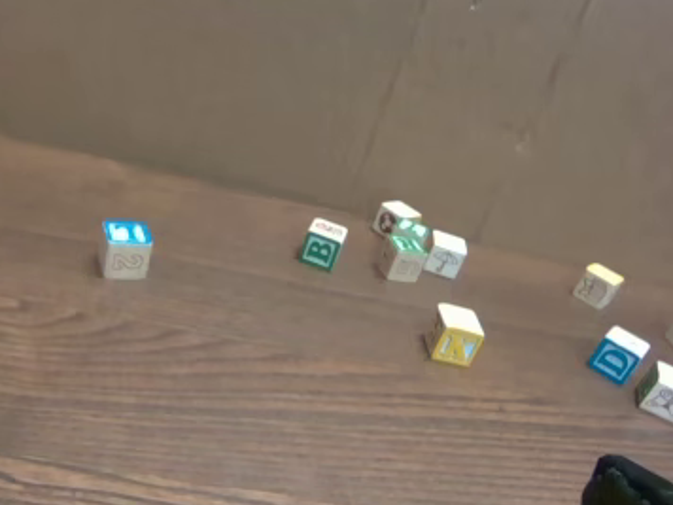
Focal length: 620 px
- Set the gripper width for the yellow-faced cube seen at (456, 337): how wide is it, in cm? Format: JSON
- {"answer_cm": 3.5}
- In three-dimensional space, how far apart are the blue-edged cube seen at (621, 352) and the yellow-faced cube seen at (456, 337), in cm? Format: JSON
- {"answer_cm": 14.8}
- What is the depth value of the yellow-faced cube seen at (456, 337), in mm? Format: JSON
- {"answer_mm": 436}
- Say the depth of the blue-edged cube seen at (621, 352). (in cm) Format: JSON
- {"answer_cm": 47.6}
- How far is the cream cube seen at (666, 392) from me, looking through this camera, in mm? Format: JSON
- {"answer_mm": 446}
